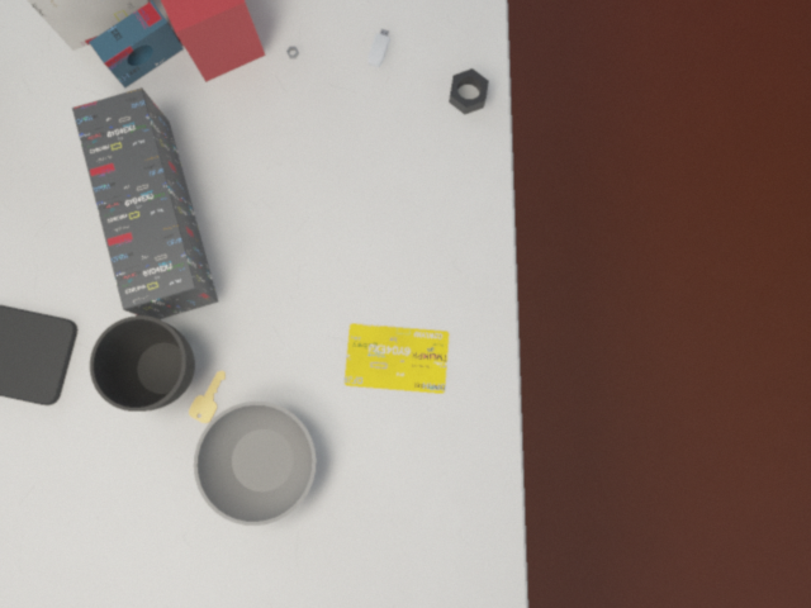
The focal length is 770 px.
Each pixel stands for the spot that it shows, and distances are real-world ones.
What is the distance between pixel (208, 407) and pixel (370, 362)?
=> 140 mm.
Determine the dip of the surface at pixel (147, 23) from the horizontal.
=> 0°.
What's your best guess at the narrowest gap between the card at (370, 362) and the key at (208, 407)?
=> 100 mm.
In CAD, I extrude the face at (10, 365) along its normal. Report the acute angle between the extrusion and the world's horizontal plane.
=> 90°.
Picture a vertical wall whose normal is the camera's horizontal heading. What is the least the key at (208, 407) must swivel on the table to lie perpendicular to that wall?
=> 27°.
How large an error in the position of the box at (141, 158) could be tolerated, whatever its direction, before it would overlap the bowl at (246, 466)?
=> 91 mm.
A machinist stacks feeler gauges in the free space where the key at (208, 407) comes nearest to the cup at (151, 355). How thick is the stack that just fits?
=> 12 mm.
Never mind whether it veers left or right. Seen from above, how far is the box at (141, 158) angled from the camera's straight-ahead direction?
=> 17°.
